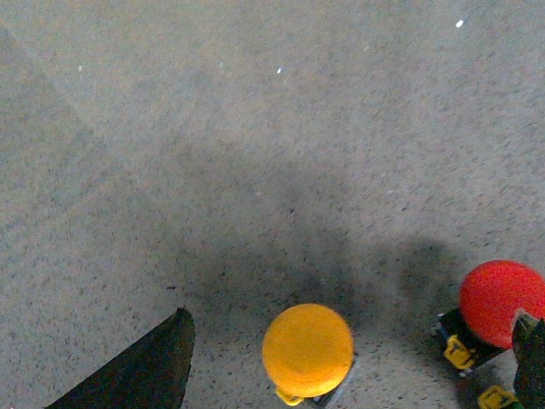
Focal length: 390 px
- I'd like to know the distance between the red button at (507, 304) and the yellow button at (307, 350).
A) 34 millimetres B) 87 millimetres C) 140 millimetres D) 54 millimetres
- B
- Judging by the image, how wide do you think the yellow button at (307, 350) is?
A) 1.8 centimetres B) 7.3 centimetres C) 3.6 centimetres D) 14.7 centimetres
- C
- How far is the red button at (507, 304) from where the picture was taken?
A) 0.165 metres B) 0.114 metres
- A
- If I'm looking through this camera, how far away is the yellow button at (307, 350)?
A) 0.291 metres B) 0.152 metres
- B
